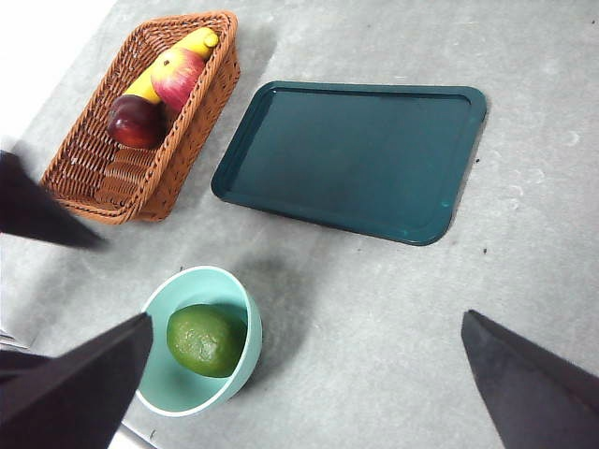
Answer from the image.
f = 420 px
In tool terms, how much left/right and up/down until the tool tip points at the teal bowl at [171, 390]?
(A) right by 113 millimeters, then up by 186 millimeters
(B) left by 113 millimeters, then down by 186 millimeters
(C) left by 113 millimeters, then up by 186 millimeters
(D) right by 113 millimeters, then down by 186 millimeters
B

How far must you still advance to be level with the teal bowl?
(A) 176 millimeters
(B) 113 millimeters
(C) 273 millimeters
(D) 73 millimeters
A

